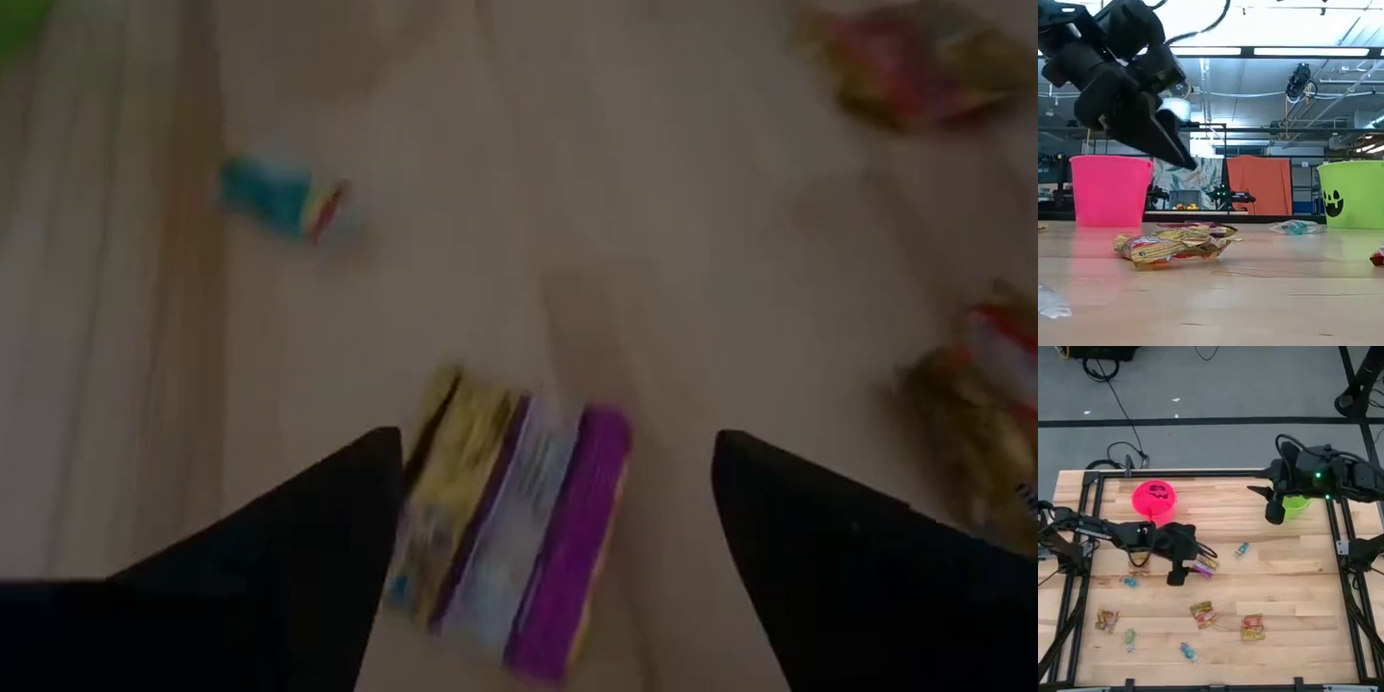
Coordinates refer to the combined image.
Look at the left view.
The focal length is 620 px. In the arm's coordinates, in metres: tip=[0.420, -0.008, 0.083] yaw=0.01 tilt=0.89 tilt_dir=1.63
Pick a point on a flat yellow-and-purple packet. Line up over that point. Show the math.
Flat yellow-and-purple packet: pixel (513, 529)
Spot straight below the gripper: (567, 560)
Offset right in the image ≈ -0.015 m
Offset up in the image ≈ 0.010 m
Image right, in the arm's axes = (cos(yaw), sin(yaw)) = (cos(0.01), sin(0.01)) = (1.000, 0.010)
Image up, in the arm's axes = (-sin(yaw), cos(yaw)) = (-0.010, 1.000)
Move = offset right × image right + offset up × image up = -0.015 × (1.000, 0.010) + 0.010 × (-0.010, 1.000) = (-0.015, 0.010) m
Target = tip + move = (0.420, -0.008) + (-0.015, 0.010) = (0.405, 0.002) m
Distance to move = √((-0.015)² + 0.010²) = 0.018 m
Lined up already (within 0.02 m)? 0.018 < 0.02, so yes
